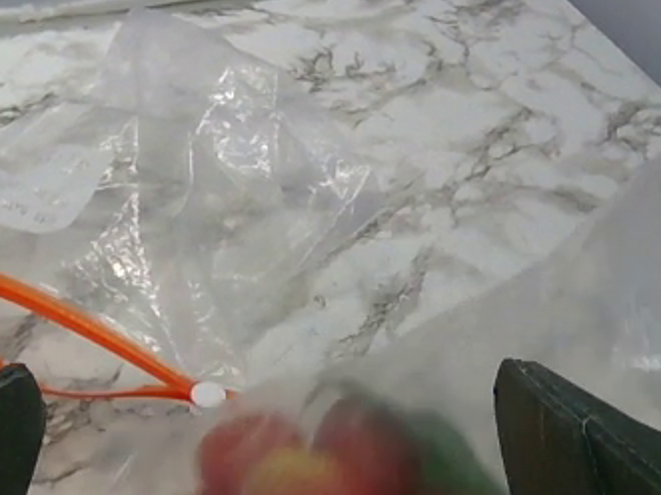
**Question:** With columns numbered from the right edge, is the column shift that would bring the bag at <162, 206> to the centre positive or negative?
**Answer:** negative

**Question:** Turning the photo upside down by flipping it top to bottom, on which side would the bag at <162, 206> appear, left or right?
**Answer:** left

